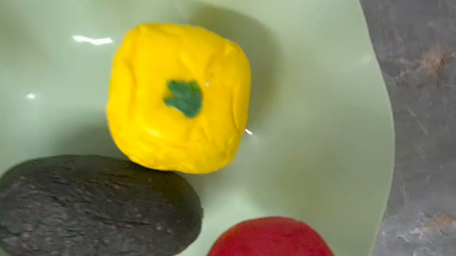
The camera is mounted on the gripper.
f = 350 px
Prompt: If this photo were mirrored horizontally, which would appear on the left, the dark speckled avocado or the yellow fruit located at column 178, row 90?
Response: the yellow fruit

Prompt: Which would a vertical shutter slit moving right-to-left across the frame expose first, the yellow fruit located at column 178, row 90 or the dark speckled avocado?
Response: the yellow fruit

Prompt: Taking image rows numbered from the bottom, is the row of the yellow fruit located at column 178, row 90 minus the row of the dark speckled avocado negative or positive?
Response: positive

